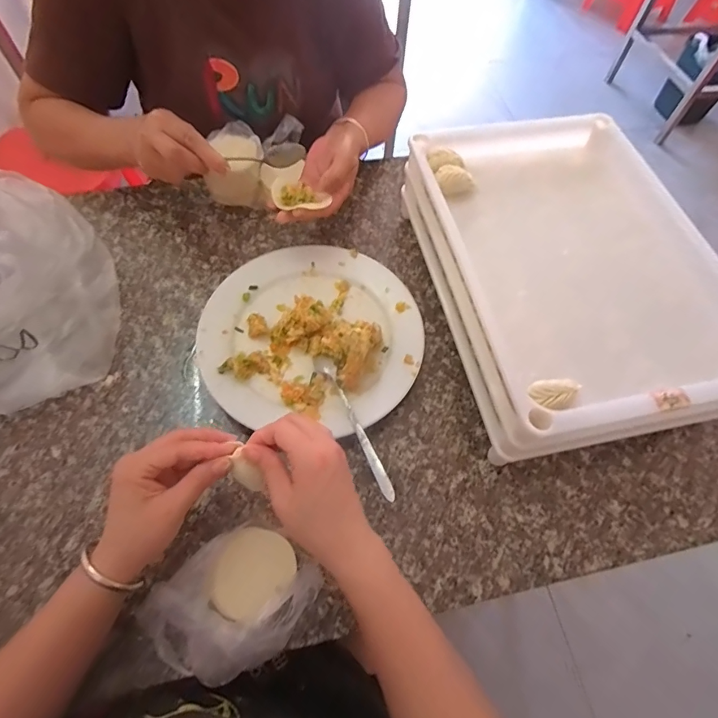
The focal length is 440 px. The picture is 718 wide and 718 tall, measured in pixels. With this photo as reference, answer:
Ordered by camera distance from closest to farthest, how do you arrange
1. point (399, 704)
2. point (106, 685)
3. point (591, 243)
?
1. point (399, 704)
2. point (106, 685)
3. point (591, 243)

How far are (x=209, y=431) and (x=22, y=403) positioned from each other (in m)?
0.249

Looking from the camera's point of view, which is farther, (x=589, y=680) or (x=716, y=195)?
(x=716, y=195)

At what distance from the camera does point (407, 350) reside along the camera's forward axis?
0.488m

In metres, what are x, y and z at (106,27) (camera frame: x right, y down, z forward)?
(-0.321, -0.420, 0.556)

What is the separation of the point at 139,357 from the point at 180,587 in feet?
0.832

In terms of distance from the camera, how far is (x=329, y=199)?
0.510 metres

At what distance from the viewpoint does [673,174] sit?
1.825 metres

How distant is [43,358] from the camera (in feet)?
1.488

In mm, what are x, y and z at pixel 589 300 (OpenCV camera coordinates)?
(236, -60, 450)

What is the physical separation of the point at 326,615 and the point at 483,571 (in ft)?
0.486

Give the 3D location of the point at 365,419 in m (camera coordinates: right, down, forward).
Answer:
(0.007, 0.062, 0.447)

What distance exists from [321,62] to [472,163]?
10.94 inches

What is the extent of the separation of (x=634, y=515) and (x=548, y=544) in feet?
0.311

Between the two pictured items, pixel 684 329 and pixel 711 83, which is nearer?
pixel 684 329

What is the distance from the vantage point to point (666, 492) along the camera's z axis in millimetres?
445

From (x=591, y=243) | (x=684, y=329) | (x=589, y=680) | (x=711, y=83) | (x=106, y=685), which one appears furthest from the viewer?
(x=711, y=83)

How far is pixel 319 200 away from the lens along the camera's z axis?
50.4 centimetres

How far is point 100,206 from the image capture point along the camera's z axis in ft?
1.969

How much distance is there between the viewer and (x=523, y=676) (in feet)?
3.248

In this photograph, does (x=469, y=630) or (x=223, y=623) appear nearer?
(x=223, y=623)

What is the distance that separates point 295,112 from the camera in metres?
0.641

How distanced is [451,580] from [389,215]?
1.504 feet
